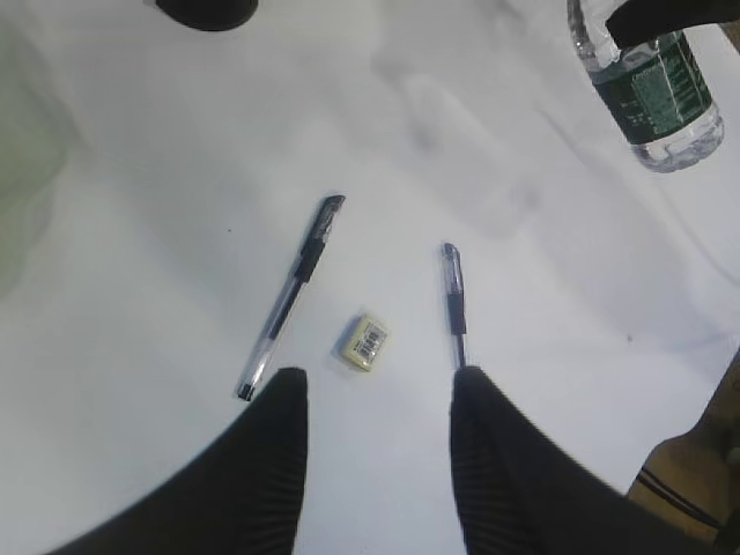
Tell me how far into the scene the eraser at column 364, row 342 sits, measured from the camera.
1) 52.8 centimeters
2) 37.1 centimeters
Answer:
2
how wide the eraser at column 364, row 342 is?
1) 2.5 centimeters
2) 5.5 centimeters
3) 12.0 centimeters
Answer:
1
